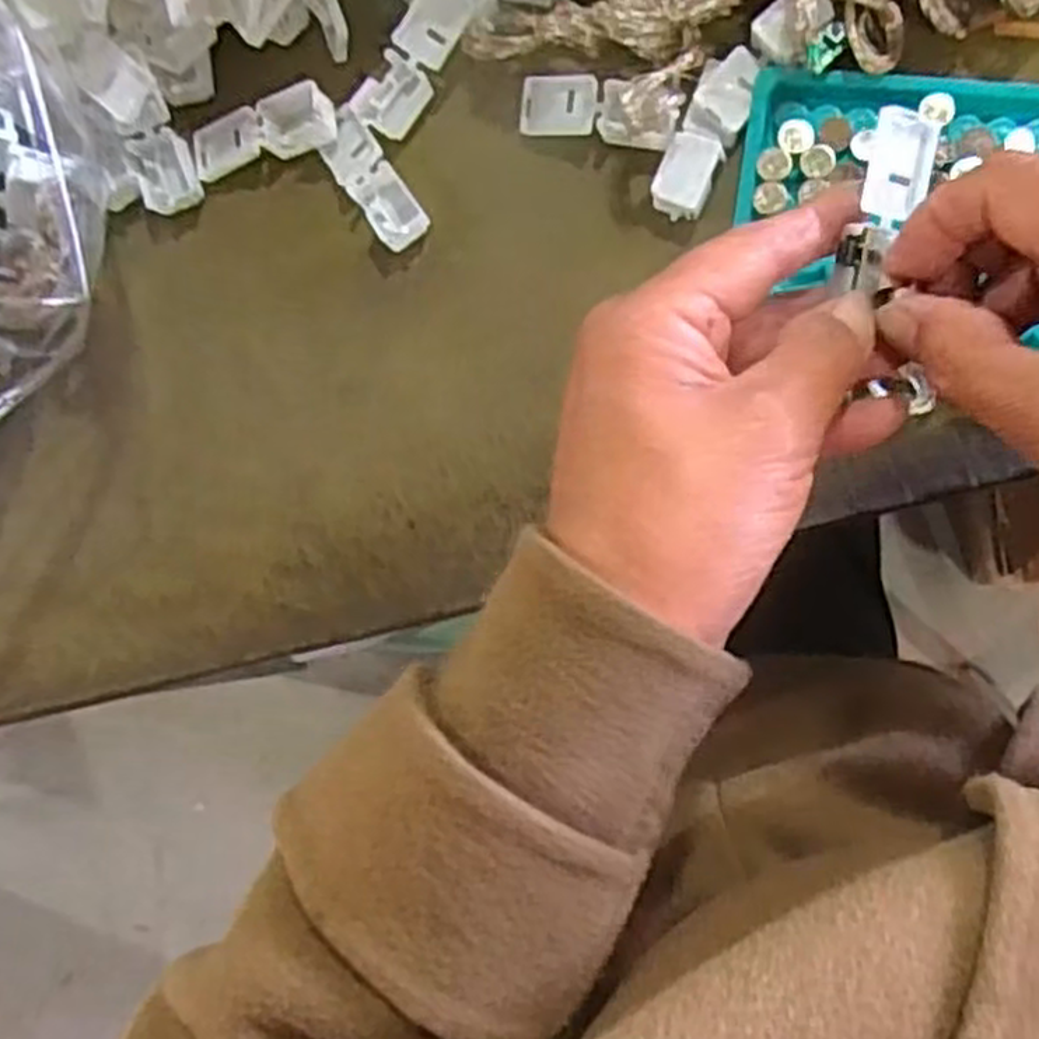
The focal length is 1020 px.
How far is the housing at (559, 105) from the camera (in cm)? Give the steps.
Edge pixels: (520, 105), (598, 105)
Actual size: about 2.7 cm
Size in the image = 598 - 520 = 78 px
Depth = focal length * actual size / size in the image = 1020 * 2.7 / 78 = 35.3 cm
